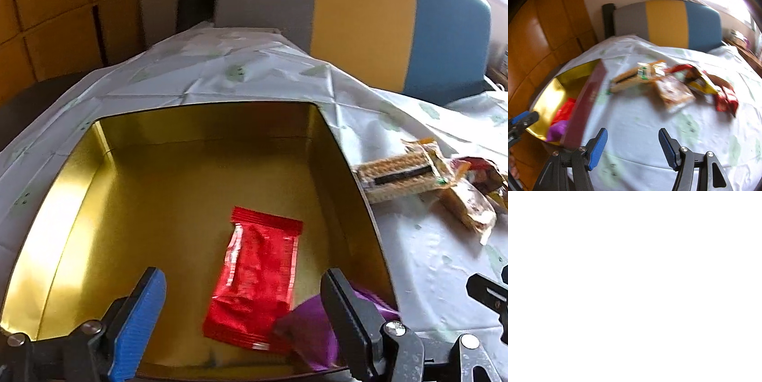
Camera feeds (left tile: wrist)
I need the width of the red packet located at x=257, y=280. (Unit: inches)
2.1
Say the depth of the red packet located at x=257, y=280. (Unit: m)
0.190
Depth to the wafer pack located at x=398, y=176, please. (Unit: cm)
26.1
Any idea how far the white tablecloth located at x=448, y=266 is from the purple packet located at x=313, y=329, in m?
0.174
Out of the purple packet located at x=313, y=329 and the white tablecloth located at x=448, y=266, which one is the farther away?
white tablecloth
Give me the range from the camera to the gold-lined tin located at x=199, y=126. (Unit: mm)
327
